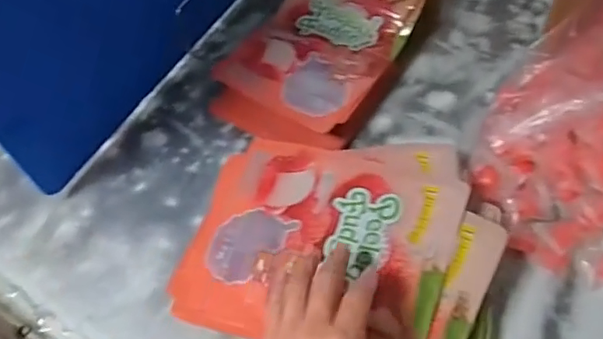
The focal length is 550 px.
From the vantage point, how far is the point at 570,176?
0.507 metres

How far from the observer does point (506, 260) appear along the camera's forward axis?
1.600 ft

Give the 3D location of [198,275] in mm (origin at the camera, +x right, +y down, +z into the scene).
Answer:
(-91, 93, 490)

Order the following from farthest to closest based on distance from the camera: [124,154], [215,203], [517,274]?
[124,154] > [215,203] > [517,274]

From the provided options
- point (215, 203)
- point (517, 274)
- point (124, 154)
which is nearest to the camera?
point (517, 274)

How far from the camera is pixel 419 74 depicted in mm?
625

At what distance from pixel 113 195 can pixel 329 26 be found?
30.0 centimetres

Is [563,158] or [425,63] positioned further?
[425,63]

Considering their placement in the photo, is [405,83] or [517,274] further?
[405,83]

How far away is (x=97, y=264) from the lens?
532 mm

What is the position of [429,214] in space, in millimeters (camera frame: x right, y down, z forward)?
(107, 38, 458)

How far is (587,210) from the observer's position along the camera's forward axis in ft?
1.568

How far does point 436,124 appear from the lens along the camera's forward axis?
57.7 centimetres

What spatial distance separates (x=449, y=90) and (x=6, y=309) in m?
0.494

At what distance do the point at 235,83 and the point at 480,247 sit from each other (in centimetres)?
30.8

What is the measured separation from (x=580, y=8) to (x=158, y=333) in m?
0.475

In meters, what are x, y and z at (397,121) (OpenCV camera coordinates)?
(0.104, -0.052, 0.588)

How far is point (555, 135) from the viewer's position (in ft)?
1.711

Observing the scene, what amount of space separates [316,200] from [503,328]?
19.1cm

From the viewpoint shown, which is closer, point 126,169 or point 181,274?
point 181,274

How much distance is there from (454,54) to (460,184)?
0.741 ft

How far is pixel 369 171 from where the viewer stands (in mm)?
499

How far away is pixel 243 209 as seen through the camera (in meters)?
0.513
